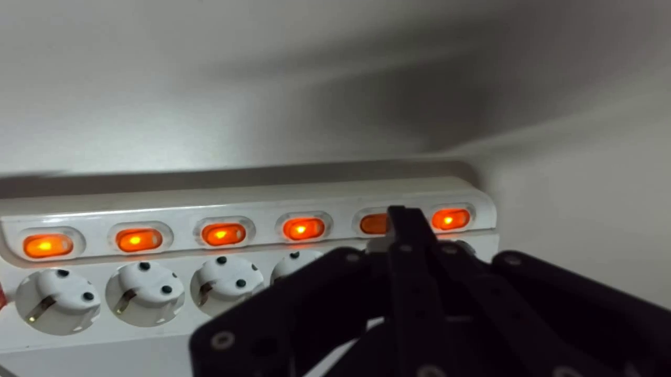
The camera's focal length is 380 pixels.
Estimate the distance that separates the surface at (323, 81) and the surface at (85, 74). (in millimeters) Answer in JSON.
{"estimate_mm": 125}
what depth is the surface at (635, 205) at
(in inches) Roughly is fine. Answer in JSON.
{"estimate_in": 11}
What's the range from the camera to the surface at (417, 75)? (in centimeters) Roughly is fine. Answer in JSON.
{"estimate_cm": 23}
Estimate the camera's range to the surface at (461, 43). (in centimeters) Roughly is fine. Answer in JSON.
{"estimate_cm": 22}
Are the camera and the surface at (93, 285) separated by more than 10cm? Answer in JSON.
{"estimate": true}
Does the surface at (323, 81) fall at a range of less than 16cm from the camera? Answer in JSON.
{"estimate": false}
